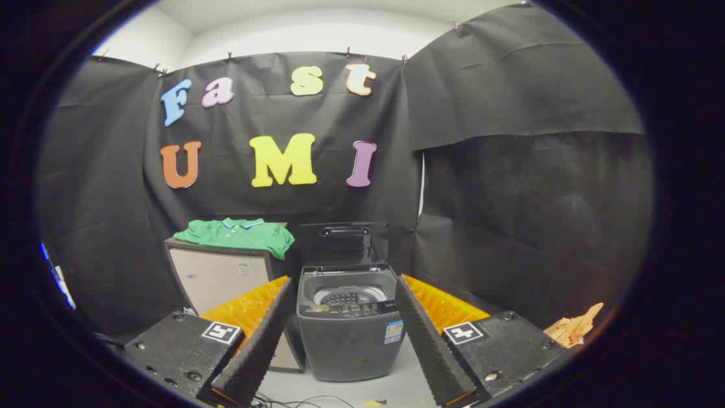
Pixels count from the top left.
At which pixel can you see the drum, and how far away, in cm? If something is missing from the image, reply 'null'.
(345,297), 81.2 cm
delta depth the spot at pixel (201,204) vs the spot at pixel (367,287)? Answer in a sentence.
The spot at pixel (201,204) is farther by 14.1 cm.
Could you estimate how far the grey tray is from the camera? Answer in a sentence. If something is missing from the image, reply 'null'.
null
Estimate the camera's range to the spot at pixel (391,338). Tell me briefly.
Depth: 61.9 cm.
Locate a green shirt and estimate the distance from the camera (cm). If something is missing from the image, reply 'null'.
(238,235), 57.5 cm
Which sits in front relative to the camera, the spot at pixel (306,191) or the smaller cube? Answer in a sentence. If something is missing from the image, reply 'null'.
null
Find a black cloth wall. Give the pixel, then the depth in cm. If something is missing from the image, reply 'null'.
(511,189), 65.1 cm
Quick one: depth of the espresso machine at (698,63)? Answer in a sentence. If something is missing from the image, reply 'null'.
null
